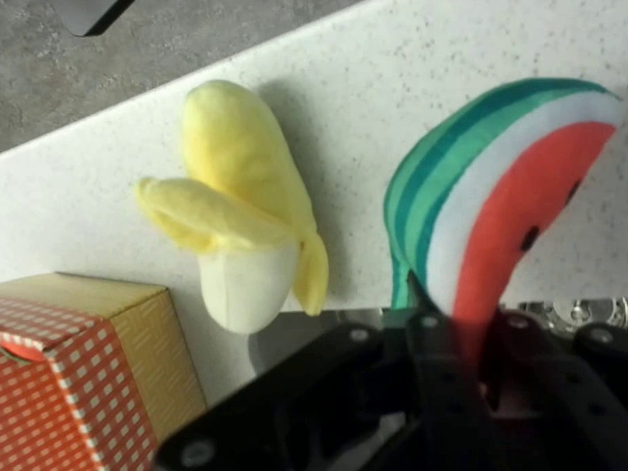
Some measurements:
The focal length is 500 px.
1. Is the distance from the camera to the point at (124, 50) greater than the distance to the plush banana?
yep
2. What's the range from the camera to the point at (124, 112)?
about 31.7 cm
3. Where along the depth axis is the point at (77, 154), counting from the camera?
about 35.9 cm
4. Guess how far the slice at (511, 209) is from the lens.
about 12.1 cm
